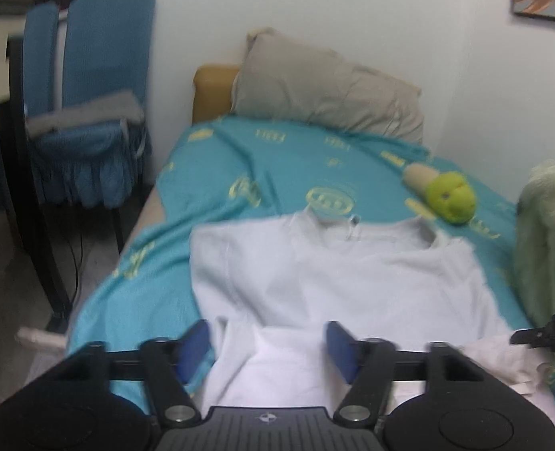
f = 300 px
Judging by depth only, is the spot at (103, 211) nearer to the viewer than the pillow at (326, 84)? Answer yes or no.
no
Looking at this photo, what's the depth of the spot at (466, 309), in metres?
0.270
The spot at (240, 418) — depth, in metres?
0.054
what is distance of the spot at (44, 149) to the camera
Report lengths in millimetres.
601
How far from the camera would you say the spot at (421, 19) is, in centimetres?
94.8
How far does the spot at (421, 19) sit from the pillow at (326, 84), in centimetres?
64.7
